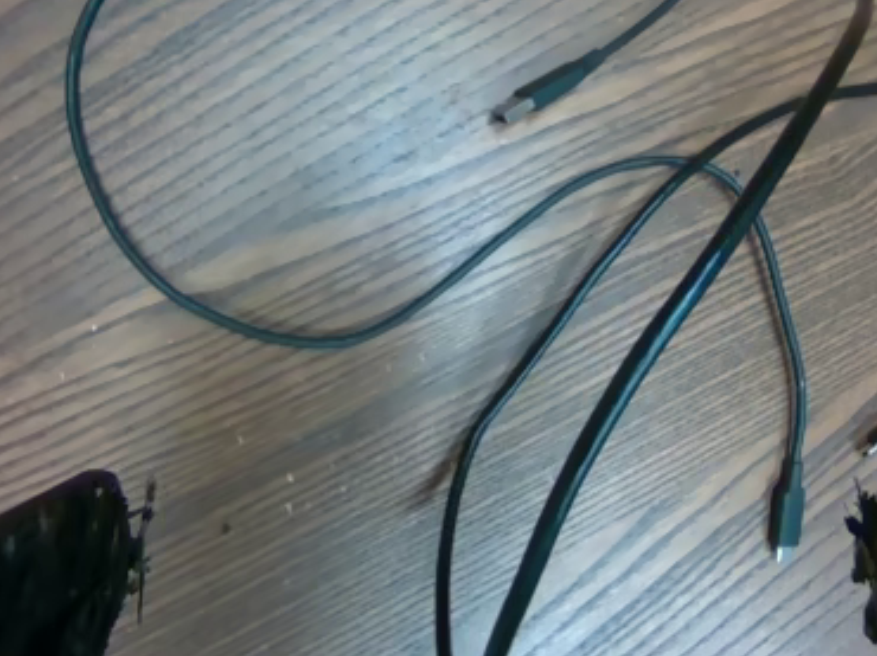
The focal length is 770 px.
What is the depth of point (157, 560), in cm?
27.3
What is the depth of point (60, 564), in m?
0.082
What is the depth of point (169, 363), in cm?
27.5
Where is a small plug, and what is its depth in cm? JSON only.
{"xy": [788, 500], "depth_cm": 31.0}
